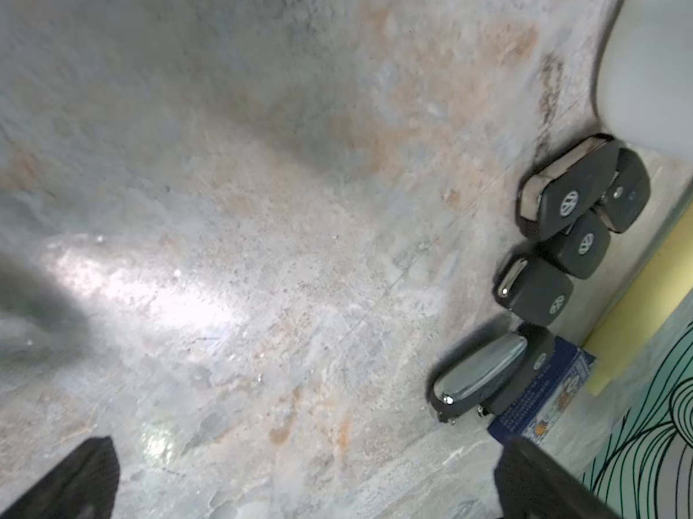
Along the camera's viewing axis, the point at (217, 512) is 170 mm out.
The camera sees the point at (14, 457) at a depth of 104 mm.
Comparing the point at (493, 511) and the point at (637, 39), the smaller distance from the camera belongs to the point at (637, 39).
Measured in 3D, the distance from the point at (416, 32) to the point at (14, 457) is 169 mm.
